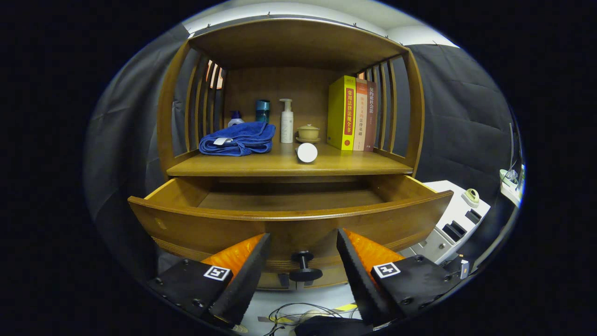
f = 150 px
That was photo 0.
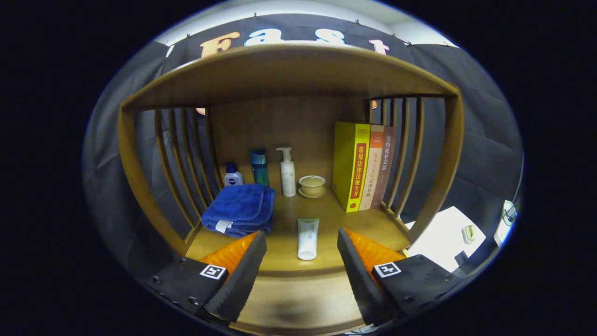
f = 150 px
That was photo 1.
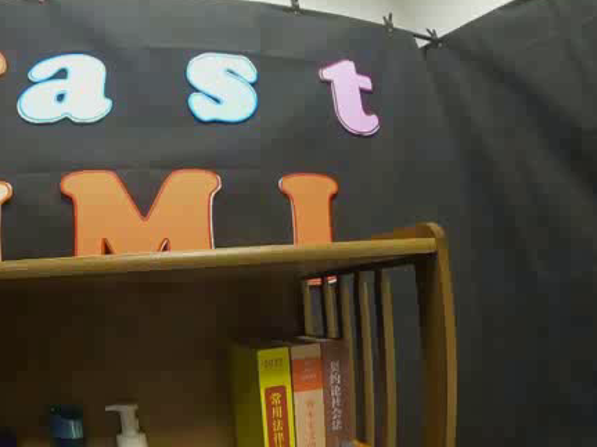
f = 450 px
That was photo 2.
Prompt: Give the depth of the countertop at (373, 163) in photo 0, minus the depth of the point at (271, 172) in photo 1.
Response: -7.5 inches

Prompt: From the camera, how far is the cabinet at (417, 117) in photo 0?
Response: ~9.7 inches

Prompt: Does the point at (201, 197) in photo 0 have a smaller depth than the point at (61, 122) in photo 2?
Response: Yes

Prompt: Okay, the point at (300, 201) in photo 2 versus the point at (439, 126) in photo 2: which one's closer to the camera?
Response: The point at (300, 201) in photo 2

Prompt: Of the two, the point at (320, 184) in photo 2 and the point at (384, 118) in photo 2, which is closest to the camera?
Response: The point at (320, 184) in photo 2

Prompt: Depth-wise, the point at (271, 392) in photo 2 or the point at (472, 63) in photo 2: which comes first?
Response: The point at (271, 392) in photo 2

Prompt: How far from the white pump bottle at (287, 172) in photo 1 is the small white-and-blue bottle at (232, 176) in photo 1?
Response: ~6.7 inches

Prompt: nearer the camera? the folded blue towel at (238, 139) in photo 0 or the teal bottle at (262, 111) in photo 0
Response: The folded blue towel

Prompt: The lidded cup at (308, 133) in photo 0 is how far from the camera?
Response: ~19.2 inches

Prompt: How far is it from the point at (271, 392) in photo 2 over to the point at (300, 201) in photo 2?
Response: ~30.2 inches

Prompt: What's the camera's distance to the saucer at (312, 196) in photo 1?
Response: ~18.1 inches

